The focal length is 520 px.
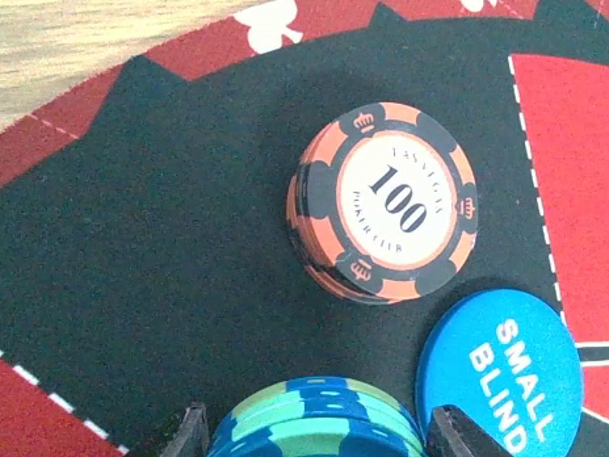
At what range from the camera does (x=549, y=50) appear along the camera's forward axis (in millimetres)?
144

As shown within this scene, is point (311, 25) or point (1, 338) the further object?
point (311, 25)

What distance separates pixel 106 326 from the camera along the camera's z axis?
0.093 meters

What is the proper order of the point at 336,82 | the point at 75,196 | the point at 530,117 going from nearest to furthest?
the point at 75,196, the point at 336,82, the point at 530,117

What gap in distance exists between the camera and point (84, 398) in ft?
0.296

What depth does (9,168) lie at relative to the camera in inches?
3.60

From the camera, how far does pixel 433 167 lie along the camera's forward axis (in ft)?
0.352

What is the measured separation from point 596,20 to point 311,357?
0.131 metres

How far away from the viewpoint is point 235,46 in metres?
0.110

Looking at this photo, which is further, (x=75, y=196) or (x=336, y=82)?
(x=336, y=82)

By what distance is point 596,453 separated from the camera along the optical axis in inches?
5.18

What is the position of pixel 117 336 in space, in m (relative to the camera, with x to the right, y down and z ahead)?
(-0.034, 0.020, 0.094)

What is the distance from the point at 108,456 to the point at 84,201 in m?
0.046

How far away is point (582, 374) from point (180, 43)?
12.8cm

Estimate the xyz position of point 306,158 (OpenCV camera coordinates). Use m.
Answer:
(0.000, -0.013, 0.101)

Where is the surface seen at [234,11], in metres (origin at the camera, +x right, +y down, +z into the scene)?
(-0.015, -0.047, 0.113)

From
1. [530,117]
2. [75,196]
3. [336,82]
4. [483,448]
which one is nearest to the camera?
[483,448]

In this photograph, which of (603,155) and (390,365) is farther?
(603,155)

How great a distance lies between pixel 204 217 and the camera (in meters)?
0.102

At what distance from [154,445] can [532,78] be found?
12.9cm

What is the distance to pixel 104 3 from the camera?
10.3cm

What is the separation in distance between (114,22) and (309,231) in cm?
5.6

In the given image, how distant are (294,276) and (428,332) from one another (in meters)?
0.035
